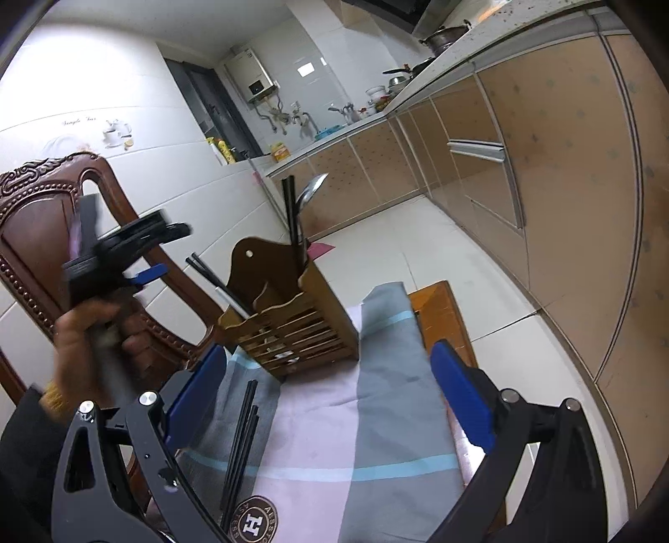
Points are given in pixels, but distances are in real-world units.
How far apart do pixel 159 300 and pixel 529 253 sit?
1.225 m

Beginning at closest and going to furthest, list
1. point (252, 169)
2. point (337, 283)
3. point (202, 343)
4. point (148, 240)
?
point (148, 240)
point (202, 343)
point (337, 283)
point (252, 169)

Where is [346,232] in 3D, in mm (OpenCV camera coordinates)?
(132, -339, 2200)

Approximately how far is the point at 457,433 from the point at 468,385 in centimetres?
15.8

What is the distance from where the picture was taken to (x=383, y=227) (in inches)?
75.45

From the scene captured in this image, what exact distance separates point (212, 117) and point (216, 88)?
61.8cm

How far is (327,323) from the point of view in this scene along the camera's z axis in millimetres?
304

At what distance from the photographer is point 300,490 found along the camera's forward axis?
19.4cm

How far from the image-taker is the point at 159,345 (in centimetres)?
33.6

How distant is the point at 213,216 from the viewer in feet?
4.111

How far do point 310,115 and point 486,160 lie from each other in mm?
2230

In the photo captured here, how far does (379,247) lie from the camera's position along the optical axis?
5.400ft

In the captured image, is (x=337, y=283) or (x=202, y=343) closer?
(x=202, y=343)

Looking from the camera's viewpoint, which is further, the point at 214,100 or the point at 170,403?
the point at 214,100

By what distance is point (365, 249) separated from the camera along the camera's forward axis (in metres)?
1.724

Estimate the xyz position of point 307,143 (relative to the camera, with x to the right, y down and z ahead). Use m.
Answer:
(-0.246, -1.355, 2.453)

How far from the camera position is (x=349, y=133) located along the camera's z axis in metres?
1.924

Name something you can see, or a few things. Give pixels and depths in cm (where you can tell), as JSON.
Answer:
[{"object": "metal spoon", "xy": [312, 190], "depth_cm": 30.0}, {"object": "carved wooden chair", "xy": [46, 217]}, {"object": "wooden utensil holder", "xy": [301, 322], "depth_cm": 30.4}, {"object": "small wooden table", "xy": [443, 318], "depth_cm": 31.7}, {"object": "grey-and-pink cloth", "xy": [359, 418], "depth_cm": 24.8}]
